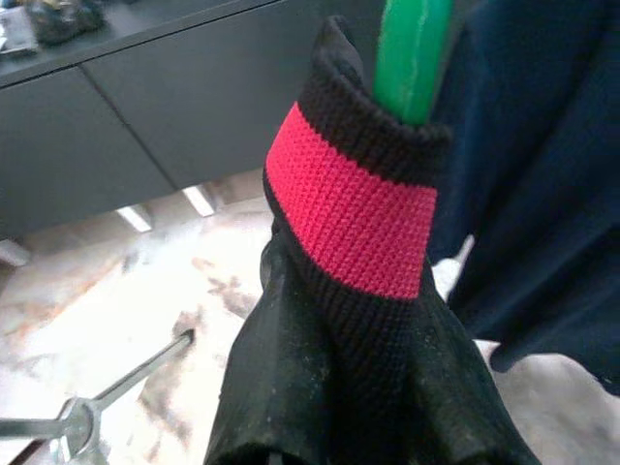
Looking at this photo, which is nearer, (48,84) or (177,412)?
(48,84)

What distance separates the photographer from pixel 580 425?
0.630 m

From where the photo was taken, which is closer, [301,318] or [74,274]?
[301,318]

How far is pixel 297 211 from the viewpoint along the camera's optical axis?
0.061 m

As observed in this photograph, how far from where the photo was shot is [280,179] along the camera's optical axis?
64 mm

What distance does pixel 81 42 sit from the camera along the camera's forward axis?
565mm

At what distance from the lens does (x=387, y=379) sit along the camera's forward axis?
57 mm

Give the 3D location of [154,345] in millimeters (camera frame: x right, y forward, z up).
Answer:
(-347, 868, -244)

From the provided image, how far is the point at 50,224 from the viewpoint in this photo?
86.1 cm

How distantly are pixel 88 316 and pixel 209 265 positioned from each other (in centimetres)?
32.1

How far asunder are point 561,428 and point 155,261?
91.6cm

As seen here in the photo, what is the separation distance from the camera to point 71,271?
1.032 metres

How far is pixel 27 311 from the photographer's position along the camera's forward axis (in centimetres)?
99.5

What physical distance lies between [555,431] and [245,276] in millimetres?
658

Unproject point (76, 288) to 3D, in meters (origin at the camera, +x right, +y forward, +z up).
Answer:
(-0.602, 0.999, -0.134)

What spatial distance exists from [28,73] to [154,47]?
0.192 meters

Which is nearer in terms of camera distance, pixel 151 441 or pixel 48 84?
pixel 48 84

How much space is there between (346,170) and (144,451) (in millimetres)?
877

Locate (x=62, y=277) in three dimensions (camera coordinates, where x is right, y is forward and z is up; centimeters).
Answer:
(-65.7, 102.9, -10.9)

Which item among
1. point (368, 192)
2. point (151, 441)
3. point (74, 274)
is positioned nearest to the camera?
point (368, 192)

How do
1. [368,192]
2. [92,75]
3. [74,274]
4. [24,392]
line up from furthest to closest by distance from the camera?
[74,274] > [24,392] > [92,75] > [368,192]

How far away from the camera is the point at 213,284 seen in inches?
36.31

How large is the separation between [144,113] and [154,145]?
0.079 meters
